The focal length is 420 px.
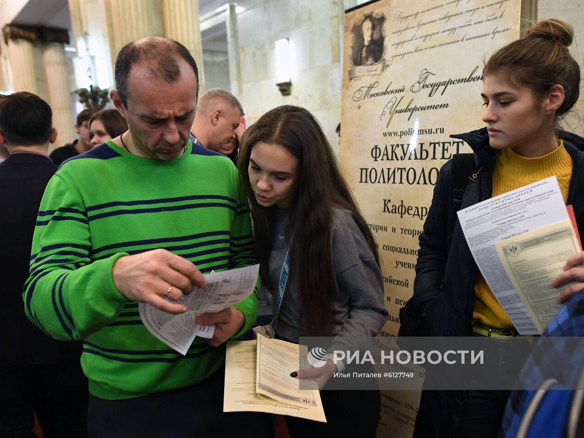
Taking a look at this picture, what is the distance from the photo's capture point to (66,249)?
1.03 meters

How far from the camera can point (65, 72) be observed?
11016 millimetres

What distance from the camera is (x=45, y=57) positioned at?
11048 millimetres

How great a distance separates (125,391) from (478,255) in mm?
1076

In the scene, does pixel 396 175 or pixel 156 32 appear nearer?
pixel 396 175

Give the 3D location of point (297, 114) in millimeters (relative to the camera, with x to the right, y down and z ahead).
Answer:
(22, -380, 1526)

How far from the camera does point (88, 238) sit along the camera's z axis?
1.10 meters

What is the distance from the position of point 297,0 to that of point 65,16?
7142 mm

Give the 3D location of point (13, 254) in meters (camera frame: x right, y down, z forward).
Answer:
(-1.34, 0.17, 2.05)

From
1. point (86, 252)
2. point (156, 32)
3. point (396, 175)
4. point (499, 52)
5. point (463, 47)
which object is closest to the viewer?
point (86, 252)

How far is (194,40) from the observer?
523 centimetres

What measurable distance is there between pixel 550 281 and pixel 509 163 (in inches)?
18.3

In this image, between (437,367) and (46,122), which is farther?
(46,122)

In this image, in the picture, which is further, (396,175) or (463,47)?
(396,175)

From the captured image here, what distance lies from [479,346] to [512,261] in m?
0.37

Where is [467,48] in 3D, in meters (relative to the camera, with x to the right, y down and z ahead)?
(0.81, -0.79, 1.93)

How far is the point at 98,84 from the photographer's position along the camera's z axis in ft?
18.7

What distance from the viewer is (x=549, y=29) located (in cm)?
129

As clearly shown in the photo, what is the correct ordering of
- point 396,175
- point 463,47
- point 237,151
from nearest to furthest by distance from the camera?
1. point 463,47
2. point 396,175
3. point 237,151

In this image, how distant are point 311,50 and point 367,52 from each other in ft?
12.4

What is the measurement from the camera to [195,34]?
5.21 meters

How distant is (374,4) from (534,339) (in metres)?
1.92

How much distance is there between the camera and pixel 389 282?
7.84 feet
